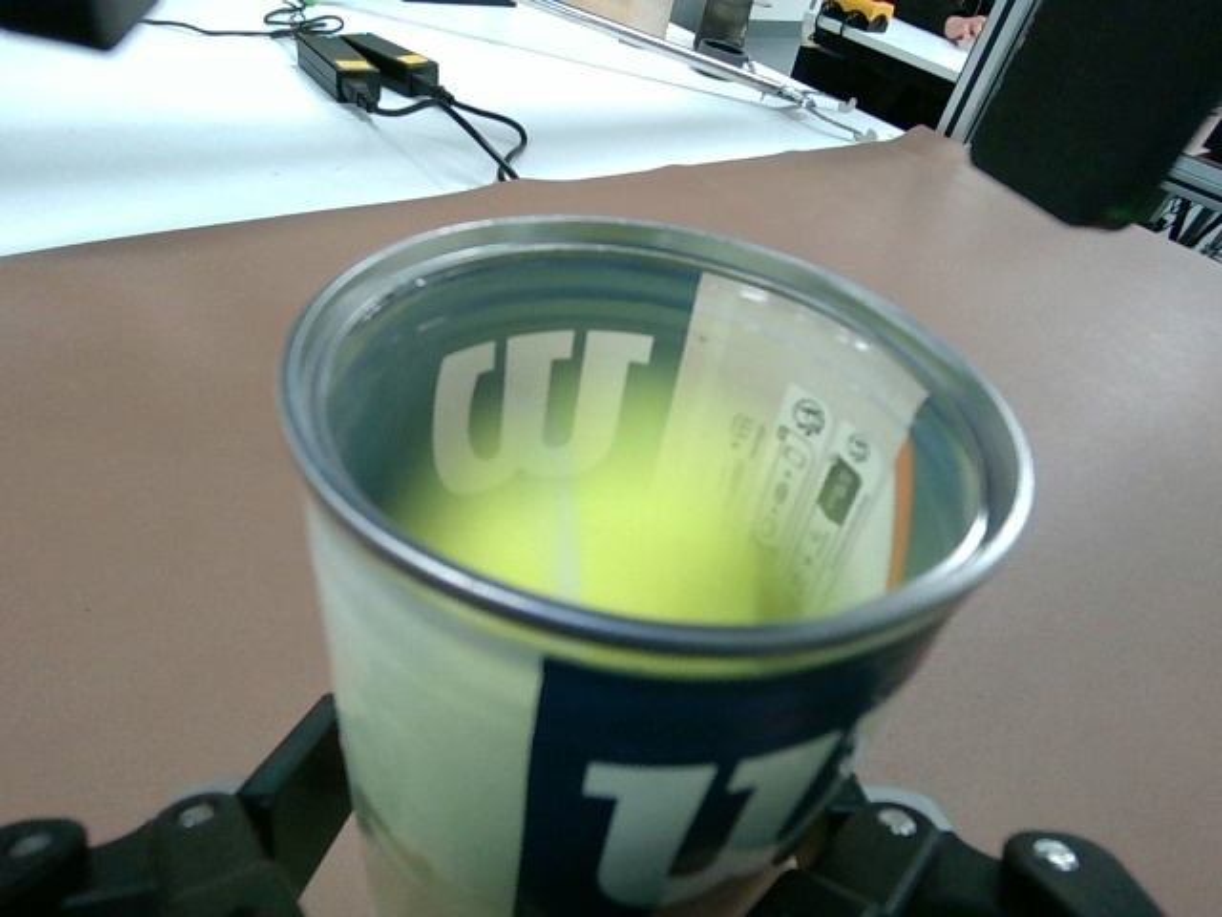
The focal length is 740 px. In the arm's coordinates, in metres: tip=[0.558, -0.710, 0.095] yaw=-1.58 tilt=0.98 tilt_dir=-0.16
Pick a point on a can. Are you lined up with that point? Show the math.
Can: at (650, 574)
Spot straight below the gripper: (521, 902)
Gap right in the picture ≈ 0.011 m
Gap up in the picture ≈ 0.023 m
Picture right, in the arm's axes = (cos(yaw), sin(yaw)) = (cos(-1.58), sin(-1.58)) = (-0.009, -1.000)
Picture up, in the arm's axes = (-sin(yaw), cos(yaw)) = (1.000, -0.009)
Move = gap right × picture right + gap up × picture up = 0.011 × (-0.009, -1.000) + 0.023 × (1.000, -0.009) = (0.023, -0.011) m
Target = tip + move = (0.558, -0.710) + (0.023, -0.011) = (0.581, -0.721) m
Length of the move = √(0.023² + (-0.011)²) = 0.025 m
Lined up (within 0.02 m)? 0.025 ≥ 0.02, so no
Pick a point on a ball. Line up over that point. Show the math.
Ball: at (592, 545)
Spot straight below the gripper: (521, 902)
Gap right in the picture ≈ -0.002 m
Gap up in the picture ≈ 0.027 m
Picture right, in the arm's axes = (cos(yaw), sin(yaw)) = (cos(-1.58), sin(-1.58)) = (-0.009, -1.000)
Picture up, in the arm's axes = (-sin(yaw), cos(yaw)) = (1.000, -0.009)
Move = gap right × picture right + gap up × picture up = -0.002 × (-0.009, -1.000) + 0.027 × (1.000, -0.009) = (0.027, 0.002) m
Target = tip + move = (0.558, -0.710) + (0.027, 0.002) = (0.585, -0.708) m
Length of the move = √(0.027² + 0.002²) = 0.027 m
Lined up before the move (within 0.02 m)? 0.027 ≥ 0.02, so no
